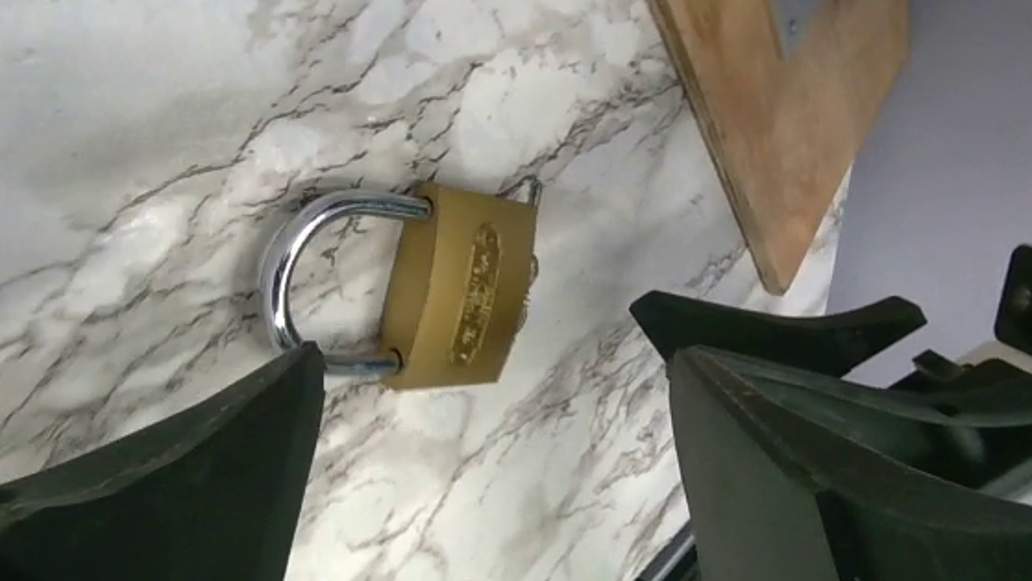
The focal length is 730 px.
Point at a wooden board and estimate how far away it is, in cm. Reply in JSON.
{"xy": [785, 123], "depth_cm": 40.6}
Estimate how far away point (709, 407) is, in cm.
12.0
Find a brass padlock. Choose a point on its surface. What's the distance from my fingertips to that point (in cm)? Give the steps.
Where the fingertips would meet: at (497, 366), depth ~ 14.9 cm
Brass padlock: at (463, 271), depth ~ 23.2 cm
Ahead = object depth - fingertip depth = 23.2 - 14.9 = 8.3 cm
Right of the fingertips ~ -1.4 cm
Down from the fingertips ~ -2.0 cm
Distance = sqrt(ahead**2 + right**2 + down**2) = sqrt(8.3**2 + (-1.4)**2 + (-2.0)**2) = 8.7 cm
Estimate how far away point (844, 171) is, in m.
0.512
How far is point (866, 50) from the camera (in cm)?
47.2
